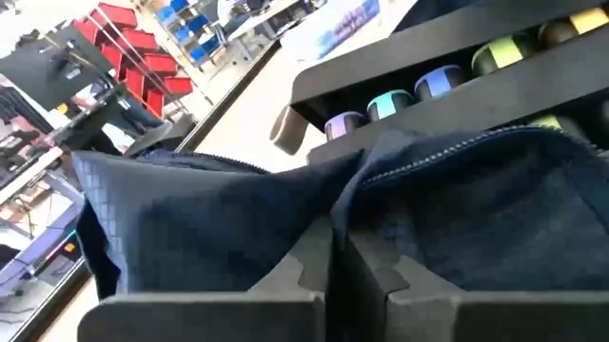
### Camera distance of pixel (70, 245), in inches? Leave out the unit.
77.1

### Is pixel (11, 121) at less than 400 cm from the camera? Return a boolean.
true

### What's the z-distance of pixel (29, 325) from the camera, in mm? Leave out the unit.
352

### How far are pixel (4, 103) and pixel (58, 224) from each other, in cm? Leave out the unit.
105.6

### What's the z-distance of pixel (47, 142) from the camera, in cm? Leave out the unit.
240.1

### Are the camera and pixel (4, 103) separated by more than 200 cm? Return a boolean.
true

